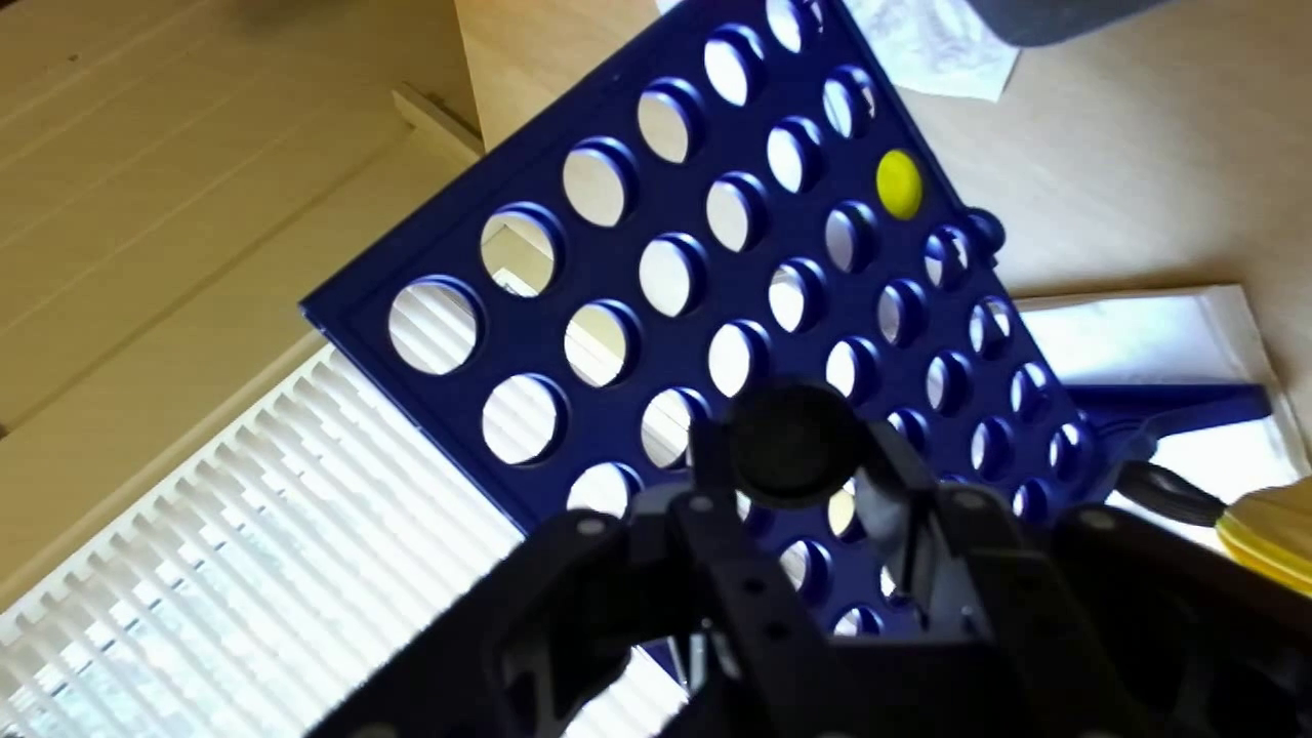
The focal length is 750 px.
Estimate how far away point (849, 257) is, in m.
0.281
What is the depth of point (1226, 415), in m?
0.326
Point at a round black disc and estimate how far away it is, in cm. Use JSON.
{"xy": [793, 441], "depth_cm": 16.1}
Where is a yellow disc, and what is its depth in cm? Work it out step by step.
Location: (900, 185)
Endpoints: (899, 150), (899, 218)
Span in the image = 218 − 150 = 68 px
Physical span ≈ 2.6 cm
Depth = focal length × physical span ÷ span in the image = 750 × 2.6 ÷ 68 = 28.7 cm
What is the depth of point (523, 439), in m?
0.683
